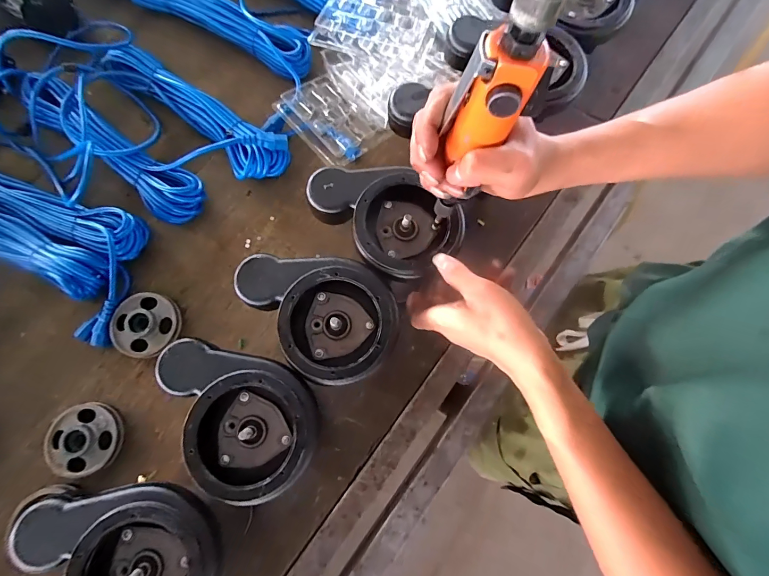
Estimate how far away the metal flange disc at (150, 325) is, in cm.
52.7
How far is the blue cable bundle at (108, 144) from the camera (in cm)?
58.5
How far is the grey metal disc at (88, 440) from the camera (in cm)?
49.0
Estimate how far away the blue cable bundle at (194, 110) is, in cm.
59.5
